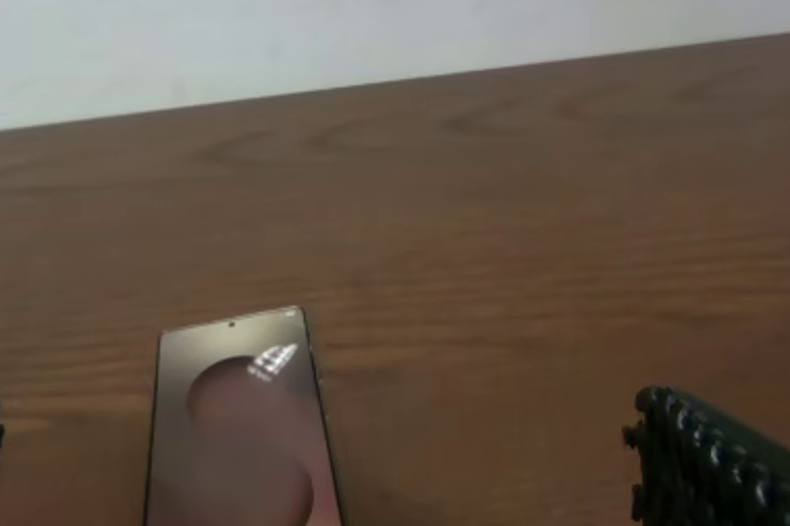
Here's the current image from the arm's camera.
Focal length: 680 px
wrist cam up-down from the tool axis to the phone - 6in down
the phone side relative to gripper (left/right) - left
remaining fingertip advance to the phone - 5in
